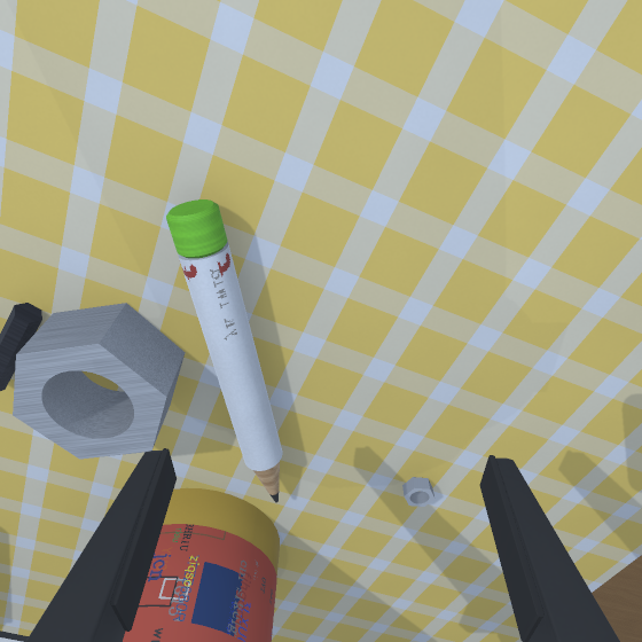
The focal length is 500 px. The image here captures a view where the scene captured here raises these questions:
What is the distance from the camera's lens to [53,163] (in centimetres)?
12.1

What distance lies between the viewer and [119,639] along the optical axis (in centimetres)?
8.1

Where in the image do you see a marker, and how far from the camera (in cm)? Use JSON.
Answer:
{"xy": [227, 334], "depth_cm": 13.2}

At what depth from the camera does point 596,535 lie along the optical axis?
0.195 m

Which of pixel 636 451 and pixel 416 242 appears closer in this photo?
pixel 416 242

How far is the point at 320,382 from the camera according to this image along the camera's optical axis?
15.6 cm

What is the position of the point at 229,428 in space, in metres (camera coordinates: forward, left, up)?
(0.167, 0.030, -0.036)

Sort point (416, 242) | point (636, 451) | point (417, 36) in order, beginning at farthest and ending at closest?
1. point (636, 451)
2. point (416, 242)
3. point (417, 36)

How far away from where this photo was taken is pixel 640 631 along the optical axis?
6.609ft

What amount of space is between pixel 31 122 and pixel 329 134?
6.9cm

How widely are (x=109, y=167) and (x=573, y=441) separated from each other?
0.164m

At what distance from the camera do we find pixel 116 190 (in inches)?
4.89

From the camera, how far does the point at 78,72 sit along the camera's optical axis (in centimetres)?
11.0

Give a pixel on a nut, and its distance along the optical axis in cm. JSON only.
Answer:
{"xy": [86, 402], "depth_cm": 15.1}

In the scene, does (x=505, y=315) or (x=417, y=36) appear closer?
(x=417, y=36)

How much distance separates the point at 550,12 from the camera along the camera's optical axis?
103mm

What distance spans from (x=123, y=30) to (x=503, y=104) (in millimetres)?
84

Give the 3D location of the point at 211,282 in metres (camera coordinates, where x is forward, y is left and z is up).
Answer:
(0.123, 0.027, 0.009)

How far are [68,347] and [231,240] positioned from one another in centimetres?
4.9
